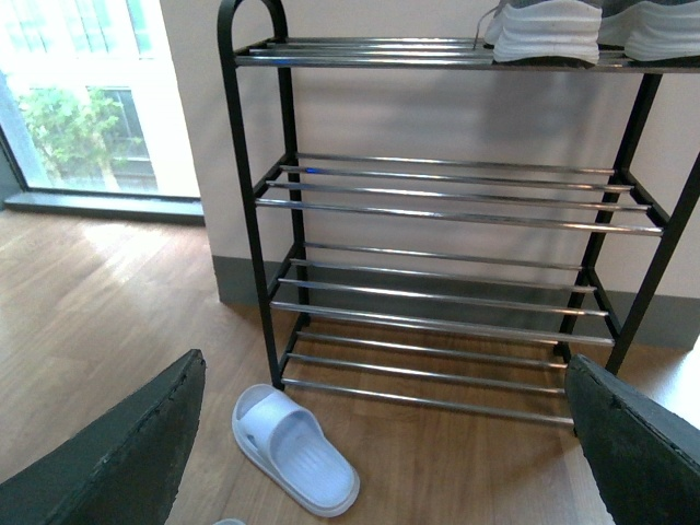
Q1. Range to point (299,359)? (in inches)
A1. 32.3 inches

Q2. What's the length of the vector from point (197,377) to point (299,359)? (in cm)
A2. 74.6 centimeters

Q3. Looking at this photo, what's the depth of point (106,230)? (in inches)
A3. 49.6 inches

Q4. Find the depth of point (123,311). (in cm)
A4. 96.3 centimeters

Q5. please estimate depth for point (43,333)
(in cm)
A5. 90.9 centimeters

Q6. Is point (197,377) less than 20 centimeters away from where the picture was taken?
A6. yep

